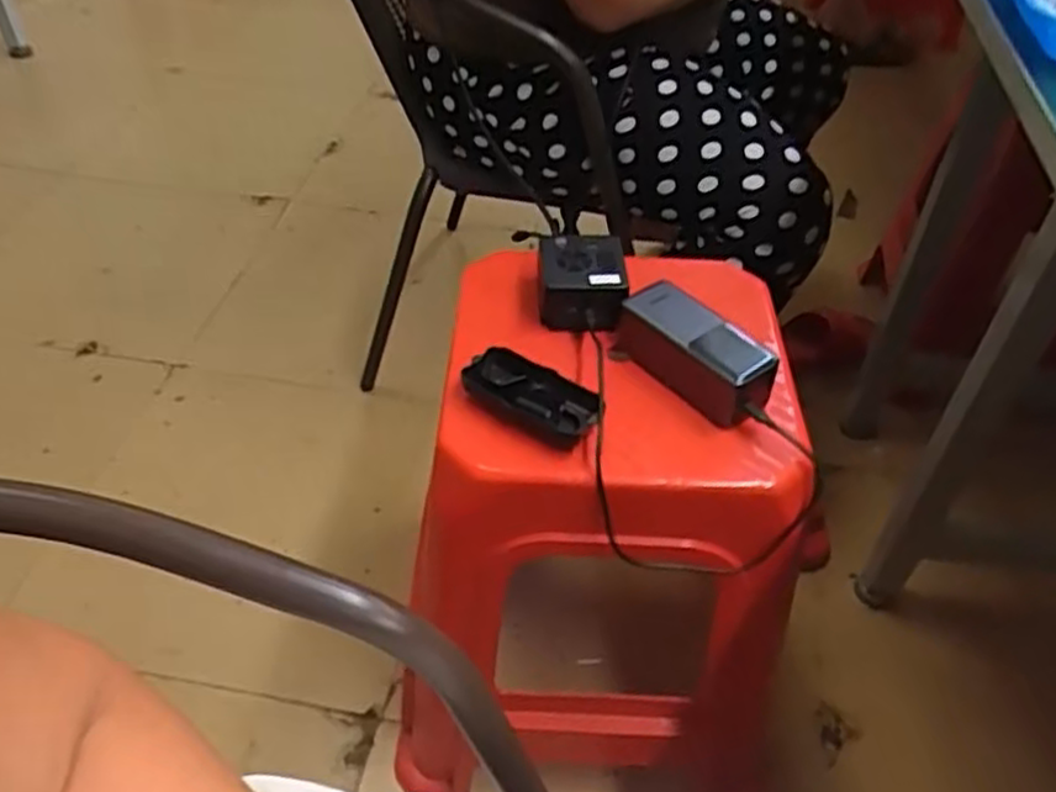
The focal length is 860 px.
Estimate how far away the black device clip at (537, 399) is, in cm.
66.5
